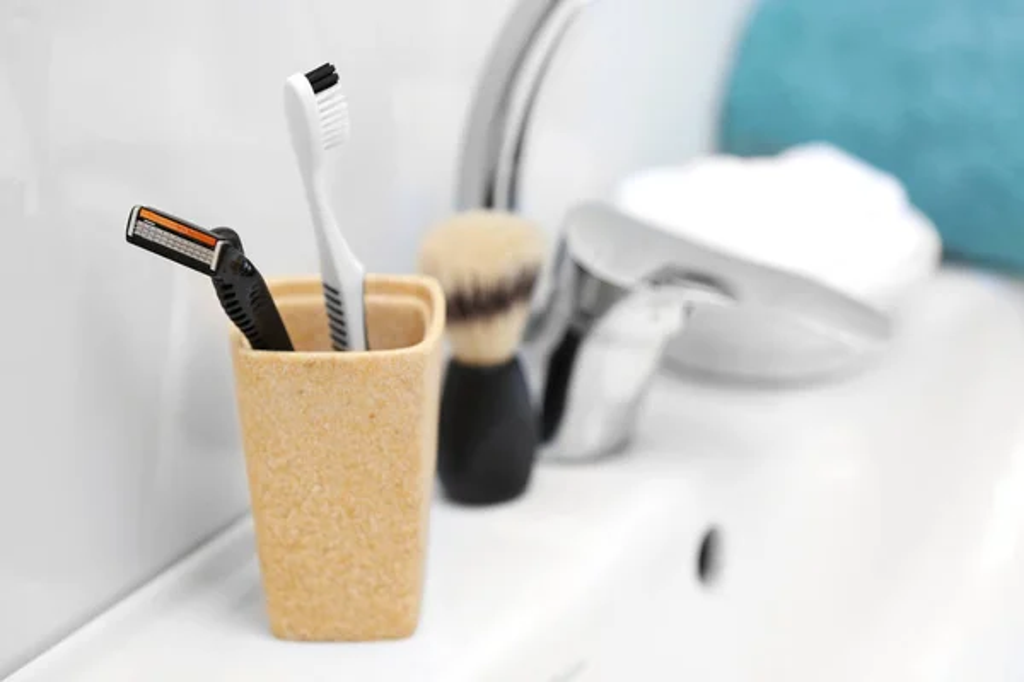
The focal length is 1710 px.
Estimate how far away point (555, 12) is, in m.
0.65
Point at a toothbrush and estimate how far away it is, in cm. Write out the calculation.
Pixel: (313, 149)
Opposite edges: (309, 74), (350, 350)
Apparent size = √((350 − 309)² + (350 − 74)²) = 279 px
True size ≈ 8.6 cm
Depth = focal length × true size ÷ apparent size = 1710 × 8.6 ÷ 279 = 52.7 cm
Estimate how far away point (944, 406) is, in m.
0.83
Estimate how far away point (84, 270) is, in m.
0.55
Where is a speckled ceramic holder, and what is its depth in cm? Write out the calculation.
Pixel: (342, 461)
Opposite edges: (331, 638), (369, 277)
Apparent size = √((369 − 331)² + (638 − 277)²) = 363 px
True size ≈ 11.9 cm
Depth = focal length × true size ÷ apparent size = 1710 × 11.9 ÷ 363 = 56.1 cm
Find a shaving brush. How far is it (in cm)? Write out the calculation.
Pixel: (485, 352)
Opposite edges: (485, 212), (485, 502)
Apparent size = 502 − 212 = 290 px
True size ≈ 10.7 cm
Depth = focal length × true size ÷ apparent size = 1710 × 10.7 ÷ 290 = 63.1 cm
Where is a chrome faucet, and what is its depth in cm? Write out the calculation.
Pixel: (645, 316)
Opposite edges: (523, 353), (884, 316)
Apparent size = √((884 − 523)² + (353 − 316)²) = 363 px
True size ≈ 14.6 cm
Depth = focal length × true size ÷ apparent size = 1710 × 14.6 ÷ 363 = 68.8 cm
